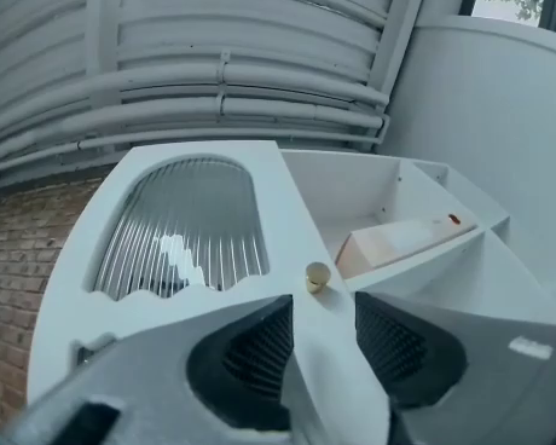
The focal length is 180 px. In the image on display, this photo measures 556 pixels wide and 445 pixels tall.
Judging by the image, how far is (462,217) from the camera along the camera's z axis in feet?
0.832

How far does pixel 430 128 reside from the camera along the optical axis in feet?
2.575

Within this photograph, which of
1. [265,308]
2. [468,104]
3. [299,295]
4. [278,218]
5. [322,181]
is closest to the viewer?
[265,308]

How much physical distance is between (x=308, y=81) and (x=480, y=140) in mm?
951

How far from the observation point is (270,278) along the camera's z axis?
0.513 feet

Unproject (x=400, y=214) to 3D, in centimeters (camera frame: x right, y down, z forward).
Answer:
(38.5, -2.1, 49.2)

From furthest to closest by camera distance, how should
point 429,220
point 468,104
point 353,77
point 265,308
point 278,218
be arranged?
1. point 353,77
2. point 468,104
3. point 429,220
4. point 278,218
5. point 265,308

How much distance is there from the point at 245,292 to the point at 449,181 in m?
0.812

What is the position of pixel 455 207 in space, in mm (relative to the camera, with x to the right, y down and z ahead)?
(426, -30, 313)

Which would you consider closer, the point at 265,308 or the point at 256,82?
the point at 265,308

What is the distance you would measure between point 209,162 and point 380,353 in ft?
1.069

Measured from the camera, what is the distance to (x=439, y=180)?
541 millimetres

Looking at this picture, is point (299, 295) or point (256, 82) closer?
point (299, 295)

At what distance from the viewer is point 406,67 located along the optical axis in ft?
2.707

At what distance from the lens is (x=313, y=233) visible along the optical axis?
0.193m

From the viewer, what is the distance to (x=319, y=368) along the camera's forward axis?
0.106m

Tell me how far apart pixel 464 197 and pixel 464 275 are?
37.3 cm

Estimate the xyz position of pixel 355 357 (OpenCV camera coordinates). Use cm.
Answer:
(5.1, 10.0, 10.9)

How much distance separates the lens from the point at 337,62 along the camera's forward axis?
38.55 inches

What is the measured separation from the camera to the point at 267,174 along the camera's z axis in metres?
0.272

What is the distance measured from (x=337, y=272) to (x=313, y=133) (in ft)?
3.321

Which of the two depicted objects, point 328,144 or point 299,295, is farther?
point 328,144

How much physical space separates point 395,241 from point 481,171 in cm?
94.4
